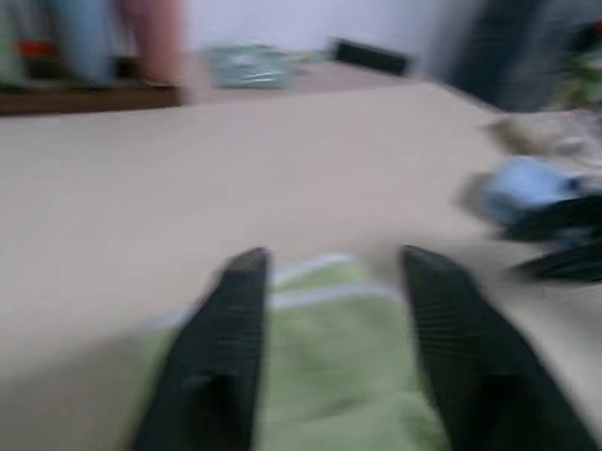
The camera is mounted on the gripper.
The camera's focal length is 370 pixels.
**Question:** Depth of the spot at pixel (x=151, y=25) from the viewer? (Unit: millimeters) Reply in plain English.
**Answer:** In camera coordinates, the spot at pixel (x=151, y=25) has a depth of 381 millimeters.

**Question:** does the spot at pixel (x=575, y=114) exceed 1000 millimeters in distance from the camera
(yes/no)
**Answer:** no

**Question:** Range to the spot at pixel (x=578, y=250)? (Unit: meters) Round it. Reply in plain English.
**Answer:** Looking through the camera, the spot at pixel (x=578, y=250) is about 0.22 meters away.

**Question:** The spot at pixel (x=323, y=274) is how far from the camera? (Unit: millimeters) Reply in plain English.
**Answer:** The distance from the camera to the spot at pixel (x=323, y=274) is 262 millimeters.

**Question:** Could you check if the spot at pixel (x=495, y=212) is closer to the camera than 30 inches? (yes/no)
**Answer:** yes

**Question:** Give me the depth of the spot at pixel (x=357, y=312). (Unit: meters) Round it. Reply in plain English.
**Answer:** The spot at pixel (x=357, y=312) is at a depth of 0.24 meters.

